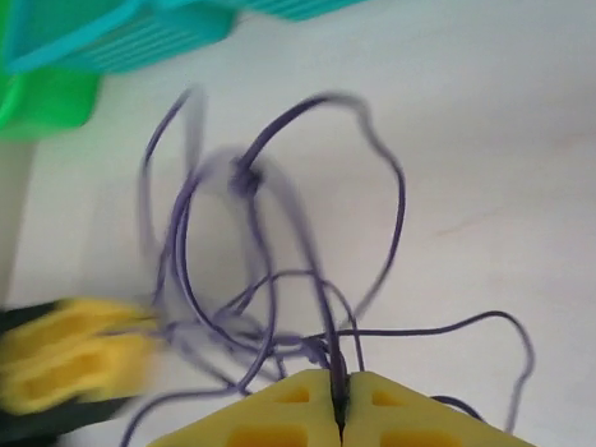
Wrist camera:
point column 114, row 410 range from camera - 0.24 m
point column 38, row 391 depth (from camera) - 0.22 m
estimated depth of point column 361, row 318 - 0.31 m
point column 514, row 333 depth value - 0.24 m
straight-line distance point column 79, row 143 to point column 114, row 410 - 0.46 m
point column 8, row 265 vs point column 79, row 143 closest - point column 79, row 143
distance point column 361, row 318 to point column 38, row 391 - 0.17 m
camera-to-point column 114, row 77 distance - 0.59 m
